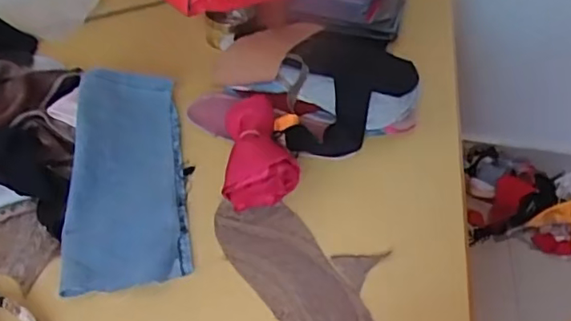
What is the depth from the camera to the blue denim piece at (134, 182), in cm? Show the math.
Opposite edges: (127, 71), (125, 288)
True span across the view ≈ 22.5 cm
Apparent span = √((127 - 125)² + (288 - 71)²) = 217 px
Focal length ≈ 590 px
Depth = focal length × true span / apparent span = 590 × 22.5 / 217 = 61.2 cm
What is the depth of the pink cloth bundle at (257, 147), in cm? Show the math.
Opposite edges: (260, 94), (260, 206)
True span across the view ≈ 11.9 cm
Apparent span = 206 - 94 = 112 px
Depth = focal length × true span / apparent span = 590 × 11.9 / 112 = 62.7 cm
